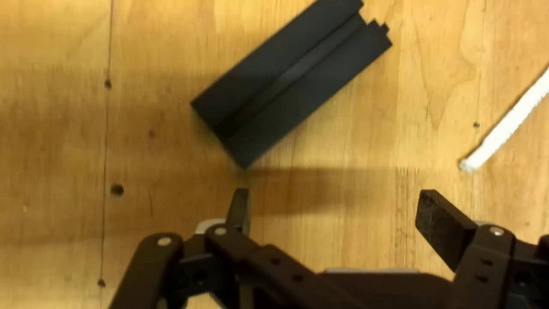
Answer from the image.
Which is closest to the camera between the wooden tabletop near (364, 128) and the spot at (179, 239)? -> The spot at (179, 239).
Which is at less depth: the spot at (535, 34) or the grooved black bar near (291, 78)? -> The grooved black bar near (291, 78).
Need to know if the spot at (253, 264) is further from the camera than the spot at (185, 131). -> No.
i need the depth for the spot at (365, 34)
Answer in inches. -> About 9.7 in.
